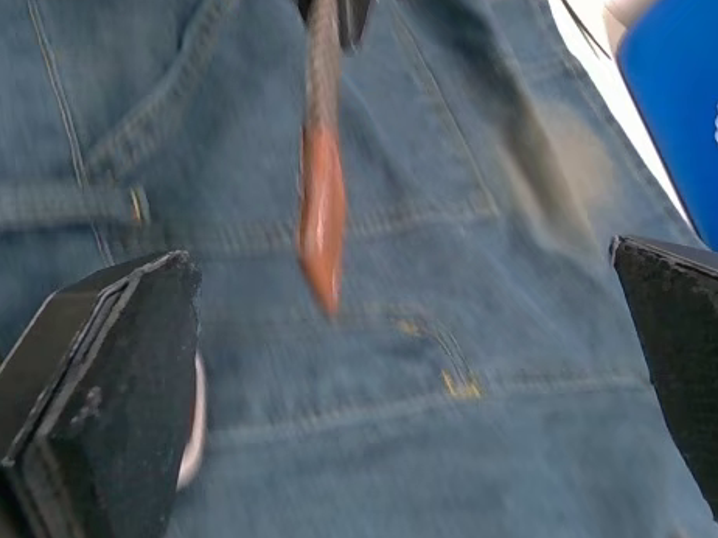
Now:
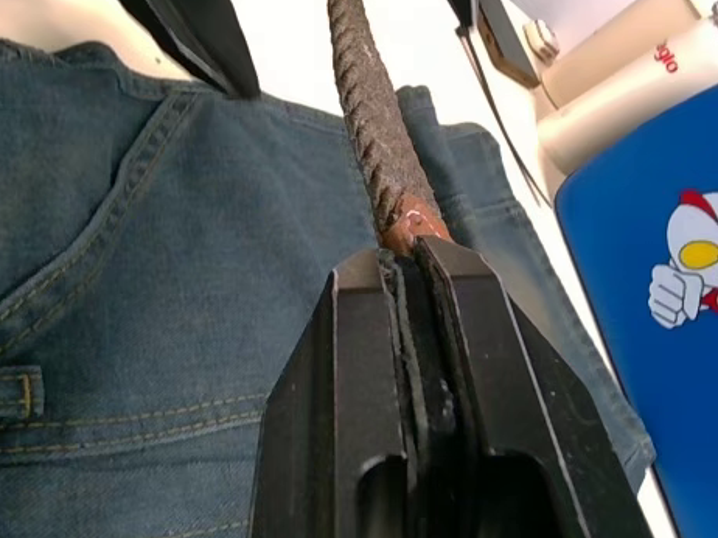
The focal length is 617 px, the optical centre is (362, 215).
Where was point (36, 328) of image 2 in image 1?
[134, 156]
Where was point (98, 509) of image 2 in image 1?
[202, 290]
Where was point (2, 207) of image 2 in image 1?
[95, 72]
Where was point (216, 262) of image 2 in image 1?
[276, 111]
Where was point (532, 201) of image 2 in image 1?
[590, 54]
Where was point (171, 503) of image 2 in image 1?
[259, 290]
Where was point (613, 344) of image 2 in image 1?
[681, 182]
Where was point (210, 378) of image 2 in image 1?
[281, 201]
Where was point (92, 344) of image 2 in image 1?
[180, 172]
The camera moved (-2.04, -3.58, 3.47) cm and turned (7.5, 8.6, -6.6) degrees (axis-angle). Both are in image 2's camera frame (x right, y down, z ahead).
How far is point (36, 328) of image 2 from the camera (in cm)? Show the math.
Match in image 1: (134, 156)
Lens distortion: small
With the camera's turn undone = (134, 156) rotated by (-7.5, -8.6, 6.6) degrees = (28, 203)
Shift in y = 203 - 328 = -125 px
Pixels from centre = 203 - 215 = -12 px
Depth = (focal length · move down - pixels from centre · move ahead) / shift = (617 · (-3.58) - (-12) · 3.47) / (-125) = (-2208.86 - (-41.64)) / (-125) = -2167.22 / (-125) = 17.3 cm
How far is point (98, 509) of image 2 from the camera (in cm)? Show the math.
Match in image 1: (202, 290)
Lens distortion: small
With the camera's turn undone = (202, 290) rotated by (-7.5, -8.6, 6.6) degrees = (80, 354)
Shift in y = 354 - 509 = -155 px
Pixels from centre = 354 - 215 = 139 px
Depth = (focal length · move down - pixels from centre · move ahead) / shift = (617 · (-3.58) - 139 · 3.47) / (-155) = (-2208.86 - 482.33) / (-155) = -2691.19 / (-155) = 17.4 cm
